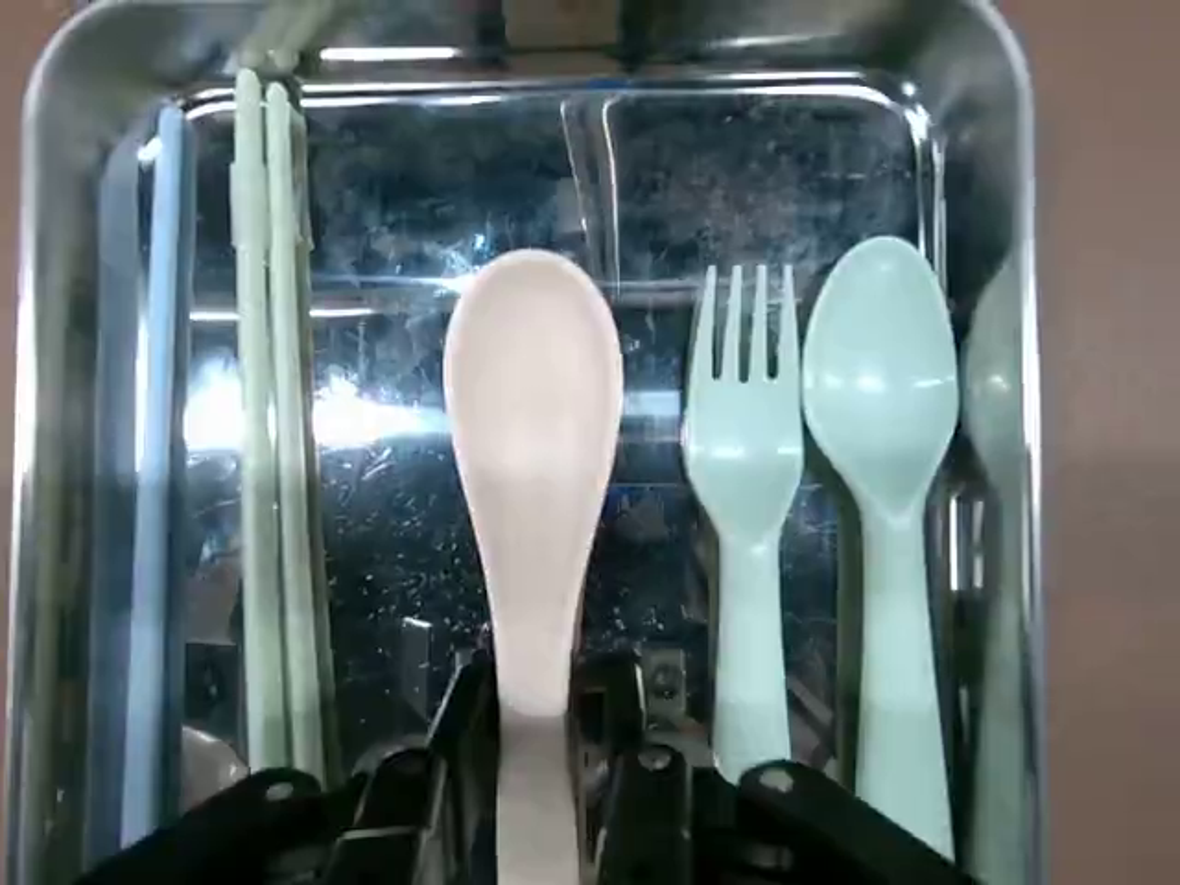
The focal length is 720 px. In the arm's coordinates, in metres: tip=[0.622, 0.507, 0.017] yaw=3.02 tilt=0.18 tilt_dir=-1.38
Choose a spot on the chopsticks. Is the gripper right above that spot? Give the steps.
Chopsticks: pixel (268, 461)
Spot straight below the gripper: (553, 695)
Error right in the picture ≈ -0.066 m
Error up in the picture ≈ 0.051 m
Picture right, in the arm's axes = (cos(yaw), sin(yaw)) = (cos(3.02), sin(3.02)) = (-0.993, 0.121)
Picture up, in the arm's axes = (-sin(yaw), cos(yaw)) = (-0.121, -0.993)
Move = error right × picture right + error up × picture up = -0.066 × (-0.993, 0.121) + 0.051 × (-0.121, -0.993) = (0.059, -0.059) m
New position = tip + move = (0.622, 0.507) + (0.059, -0.059) = (0.681, 0.448) m
Length of the move = √(0.059² + (-0.059)²) = 0.083 m
Lined up (within 0.02 m)? 0.083 ≥ 0.02, so no
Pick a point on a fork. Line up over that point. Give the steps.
Fork: pixel (743, 443)
Spot straight below the gripper: (553, 695)
Error right in the picture ≈ 0.041 m
Error up in the picture ≈ 0.054 m
Picture right, in the arm's axes = (cos(yaw), sin(yaw)) = (cos(3.02), sin(3.02)) = (-0.993, 0.121)
Picture up, in the arm's axes = (-sin(yaw), cos(yaw)) = (-0.121, -0.993)
Move = error right × picture right + error up × picture up = 0.041 × (-0.993, 0.121) + 0.054 × (-0.121, -0.993) = (-0.047, -0.049) m
New position = tip + move = (0.622, 0.507) + (-0.047, -0.049) = (0.575, 0.458) m
Length of the move = √((-0.047)² + (-0.049)²) = 0.068 m
Lined up already (within 0.02 m)? 0.068 ≥ 0.02, so no
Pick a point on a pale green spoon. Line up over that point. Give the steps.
Pale green spoon: pixel (882, 388)
Spot straight below the gripper: (553, 695)
Error right in the picture ≈ 0.070 m
Error up in the picture ≈ 0.066 m
Picture right, in the arm's axes = (cos(yaw), sin(yaw)) = (cos(3.02), sin(3.02)) = (-0.993, 0.121)
Picture up, in the arm's axes = (-sin(yaw), cos(yaw)) = (-0.121, -0.993)
Move = error right × picture right + error up × picture up = 0.070 × (-0.993, 0.121) + 0.066 × (-0.121, -0.993) = (-0.077, -0.057) m
New position = tip + move = (0.622, 0.507) + (-0.077, -0.057) = (0.545, 0.450) m
Length of the move = √((-0.077)² + (-0.057)²) = 0.096 m
Lined up already (within 0.02 m)? 0.096 ≥ 0.02, so no
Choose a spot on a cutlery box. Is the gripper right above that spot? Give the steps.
Cutlery box: pixel (56, 369)
Spot straight below the gripper: (553, 695)
Error right in the picture ≈ -0.107 m
Error up in the picture ≈ 0.071 m
Picture right, in the arm's axes = (cos(yaw), sin(yaw)) = (cos(3.02), sin(3.02)) = (-0.993, 0.121)
Picture up, in the arm's axes = (-sin(yaw), cos(yaw)) = (-0.121, -0.993)
Move = error right × picture right + error up × picture up = -0.107 × (-0.993, 0.121) + 0.071 × (-0.121, -0.993) = (0.098, -0.083) m
New position = tip + move = (0.622, 0.507) + (0.098, -0.083) = (0.720, 0.424) m
Length of the move = √(0.098² + (-0.083)²) = 0.128 m
Lined up (within 0.02 m)? 0.128 ≥ 0.02, so no
